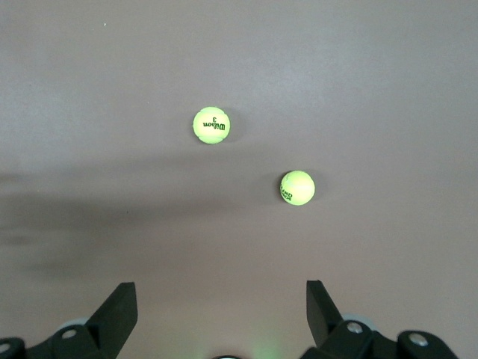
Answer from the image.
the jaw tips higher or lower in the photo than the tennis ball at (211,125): Lower.
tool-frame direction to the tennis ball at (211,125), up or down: Up.
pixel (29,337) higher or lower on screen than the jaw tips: Lower.
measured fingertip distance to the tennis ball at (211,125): 391 millimetres.
